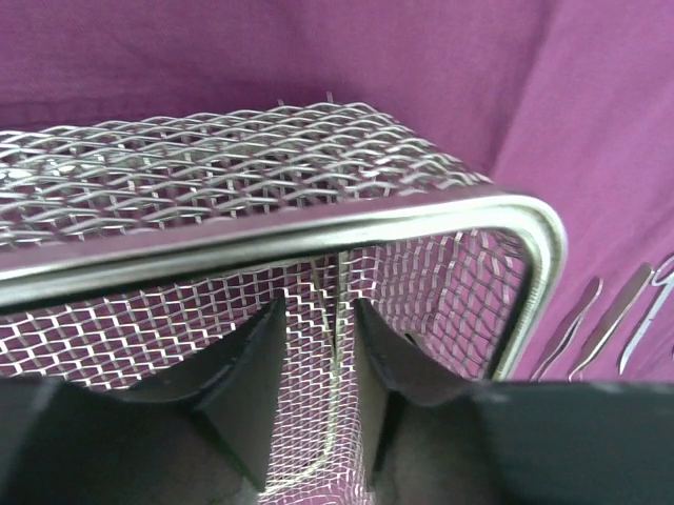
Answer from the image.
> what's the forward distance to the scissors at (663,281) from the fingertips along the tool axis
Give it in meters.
0.087 m
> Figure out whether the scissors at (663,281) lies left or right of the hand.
Right
